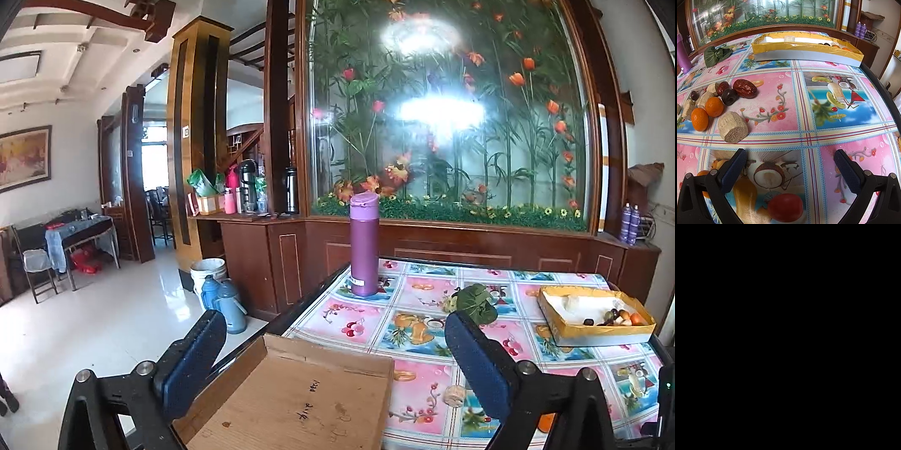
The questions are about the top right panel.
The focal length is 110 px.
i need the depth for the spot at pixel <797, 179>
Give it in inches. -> 3.7 inches
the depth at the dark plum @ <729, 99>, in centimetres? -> 14.7 centimetres
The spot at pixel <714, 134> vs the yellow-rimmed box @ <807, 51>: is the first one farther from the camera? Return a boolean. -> false
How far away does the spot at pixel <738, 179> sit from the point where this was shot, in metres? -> 0.092 metres
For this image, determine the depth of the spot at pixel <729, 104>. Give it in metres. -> 0.153 metres
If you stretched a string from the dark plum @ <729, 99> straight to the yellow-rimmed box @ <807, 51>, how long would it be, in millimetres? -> 193 millimetres
